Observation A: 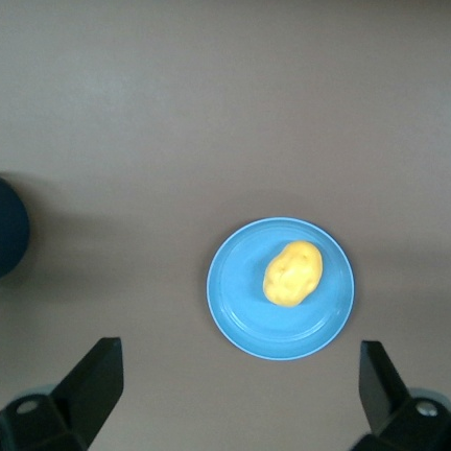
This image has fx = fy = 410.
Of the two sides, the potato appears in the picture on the right.
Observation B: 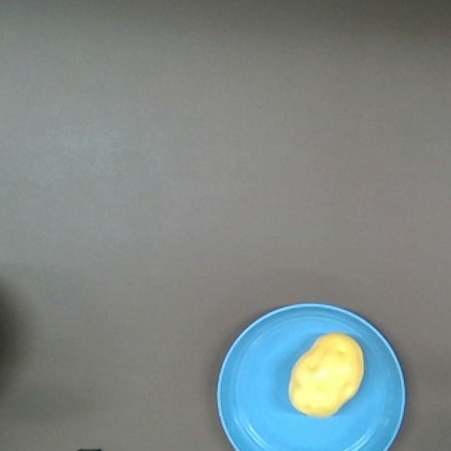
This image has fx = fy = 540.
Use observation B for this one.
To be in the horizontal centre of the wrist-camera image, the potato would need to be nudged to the left.
